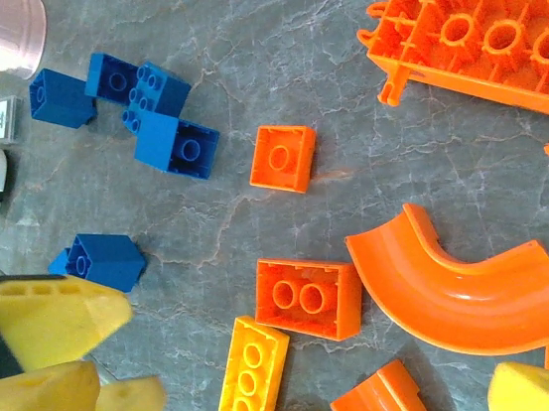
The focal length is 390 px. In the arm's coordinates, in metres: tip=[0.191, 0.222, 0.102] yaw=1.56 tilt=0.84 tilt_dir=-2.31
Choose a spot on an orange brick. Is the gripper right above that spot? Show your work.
Orange brick: at (309, 299)
Where the gripper would land: (411, 336)
Offset right in the picture ≈ -0.047 m
Offset up in the picture ≈ 0.011 m
Picture right, in the arm's axes = (cos(yaw), sin(yaw)) = (cos(1.56), sin(1.56)) = (0.011, 1.000)
Picture up, in the arm's axes = (-sin(yaw), cos(yaw)) = (-1.000, 0.011)
Move = offset right * picture right + offset up * picture up = -0.047 * (0.011, 1.000) + 0.011 * (-1.000, 0.011) = (-0.012, -0.047) m
New position = tip + move = (0.191, 0.222) + (-0.012, -0.047) = (0.179, 0.175) m
Length of the move = sqrt((-0.012)^2 + (-0.047)^2) = 0.049 m
Lined up (within 0.02 m)? 0.049 >= 0.02, so no
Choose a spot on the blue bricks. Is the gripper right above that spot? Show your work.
Blue bricks: at (152, 117)
Where the gripper would land: (411, 336)
Offset right in the picture ≈ -0.153 m
Offset up in the picture ≈ 0.115 m
Picture right, in the arm's axes = (cos(yaw), sin(yaw)) = (cos(1.56), sin(1.56)) = (0.011, 1.000)
Picture up, in the arm's axes = (-sin(yaw), cos(yaw)) = (-1.000, 0.011)
Move = offset right * picture right + offset up * picture up = -0.153 * (0.011, 1.000) + 0.115 * (-1.000, 0.011) = (-0.117, -0.152) m
New position = tip + move = (0.191, 0.222) + (-0.117, -0.152) = (0.074, 0.070) m
Length of the move = sqrt((-0.117)^2 + (-0.152)^2) = 0.192 m
Lined up (within 0.02 m)? 0.192 >= 0.02, so no
